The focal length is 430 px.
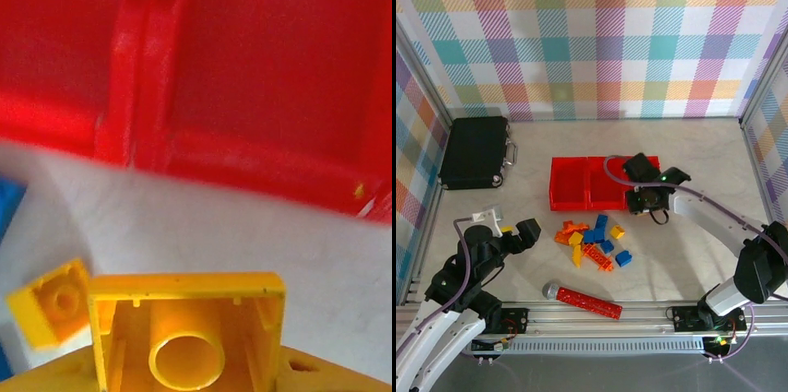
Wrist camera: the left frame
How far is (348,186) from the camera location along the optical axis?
18.3 centimetres

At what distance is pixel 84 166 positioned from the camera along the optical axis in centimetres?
22.0

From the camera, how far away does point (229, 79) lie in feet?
0.717

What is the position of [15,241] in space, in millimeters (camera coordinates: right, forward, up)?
(-94, 219, -24)

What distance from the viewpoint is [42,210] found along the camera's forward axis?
0.219 m

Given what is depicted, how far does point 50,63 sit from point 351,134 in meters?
0.156

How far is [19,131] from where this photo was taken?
18.5 cm

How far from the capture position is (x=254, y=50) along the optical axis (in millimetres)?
219

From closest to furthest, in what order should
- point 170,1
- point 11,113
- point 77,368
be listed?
point 77,368 < point 170,1 < point 11,113

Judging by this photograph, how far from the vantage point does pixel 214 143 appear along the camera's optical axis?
175 mm

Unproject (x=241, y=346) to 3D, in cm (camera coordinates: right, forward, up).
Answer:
(0.9, 8.2, -2.9)

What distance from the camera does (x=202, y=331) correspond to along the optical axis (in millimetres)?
74

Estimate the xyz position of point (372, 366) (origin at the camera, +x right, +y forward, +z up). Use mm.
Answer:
(94, 228, -91)

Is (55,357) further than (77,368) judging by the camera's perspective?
Yes

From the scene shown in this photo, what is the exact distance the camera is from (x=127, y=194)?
0.725ft

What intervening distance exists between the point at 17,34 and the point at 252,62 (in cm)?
11.9

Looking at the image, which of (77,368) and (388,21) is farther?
(388,21)

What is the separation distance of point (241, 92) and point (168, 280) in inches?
6.51

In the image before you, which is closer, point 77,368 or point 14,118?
point 77,368

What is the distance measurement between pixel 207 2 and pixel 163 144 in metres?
0.090

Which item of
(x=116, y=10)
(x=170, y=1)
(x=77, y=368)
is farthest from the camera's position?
(x=116, y=10)

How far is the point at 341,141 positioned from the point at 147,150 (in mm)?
104

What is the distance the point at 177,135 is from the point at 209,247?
7.3cm
